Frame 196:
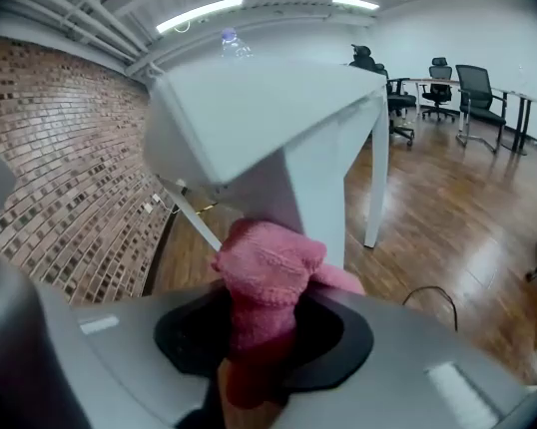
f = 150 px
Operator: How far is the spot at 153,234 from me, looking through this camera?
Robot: ~132.2 centimeters.
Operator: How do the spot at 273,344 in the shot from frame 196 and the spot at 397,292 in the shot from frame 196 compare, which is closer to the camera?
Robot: The spot at 273,344 in the shot from frame 196.
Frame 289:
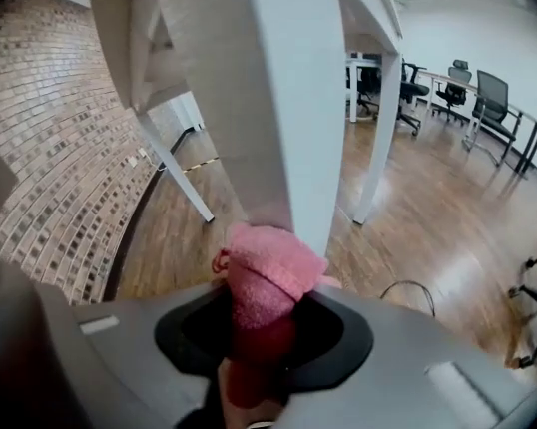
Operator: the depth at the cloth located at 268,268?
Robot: ~7.3 centimeters.
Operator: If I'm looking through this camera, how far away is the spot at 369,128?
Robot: ~139.7 centimeters.
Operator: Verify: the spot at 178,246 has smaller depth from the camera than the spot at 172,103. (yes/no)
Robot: Yes.
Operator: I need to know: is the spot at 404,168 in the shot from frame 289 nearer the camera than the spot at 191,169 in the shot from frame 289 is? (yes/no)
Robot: Yes.
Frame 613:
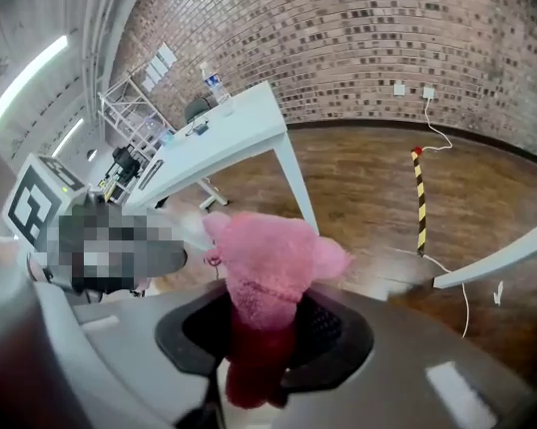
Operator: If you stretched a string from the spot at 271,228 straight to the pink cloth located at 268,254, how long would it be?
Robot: ~1.4 centimeters.
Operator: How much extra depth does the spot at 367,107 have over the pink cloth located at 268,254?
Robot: ~95.7 centimeters.
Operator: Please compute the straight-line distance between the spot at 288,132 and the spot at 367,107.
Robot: ~89.5 centimeters.
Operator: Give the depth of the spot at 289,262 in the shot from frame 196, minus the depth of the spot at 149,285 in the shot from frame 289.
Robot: -60.8 centimeters.
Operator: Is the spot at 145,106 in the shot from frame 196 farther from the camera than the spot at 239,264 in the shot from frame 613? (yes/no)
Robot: Yes.
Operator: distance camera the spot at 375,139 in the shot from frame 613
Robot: ~108.3 centimeters.
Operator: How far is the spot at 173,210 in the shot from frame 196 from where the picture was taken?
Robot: ~186.5 centimeters.
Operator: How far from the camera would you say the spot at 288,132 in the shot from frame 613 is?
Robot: ~163.4 centimeters.
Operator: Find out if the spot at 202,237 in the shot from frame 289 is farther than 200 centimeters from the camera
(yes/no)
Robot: No.
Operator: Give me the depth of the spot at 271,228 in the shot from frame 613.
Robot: ~7.7 centimeters.
